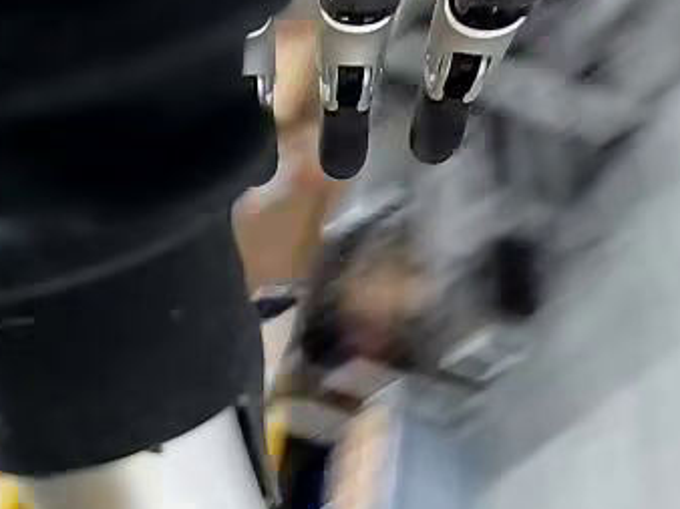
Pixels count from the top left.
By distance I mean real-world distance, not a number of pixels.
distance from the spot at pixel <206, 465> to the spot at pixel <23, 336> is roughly 3 cm
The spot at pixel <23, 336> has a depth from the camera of 6 cm.
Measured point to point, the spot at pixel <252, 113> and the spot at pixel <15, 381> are 4 cm apart.
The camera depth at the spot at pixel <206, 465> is 8 cm.
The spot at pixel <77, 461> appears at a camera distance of 7 cm.
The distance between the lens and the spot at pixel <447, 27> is 14 cm.
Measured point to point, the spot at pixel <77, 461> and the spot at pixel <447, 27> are 12 cm apart.
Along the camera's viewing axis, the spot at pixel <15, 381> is 6 cm out.
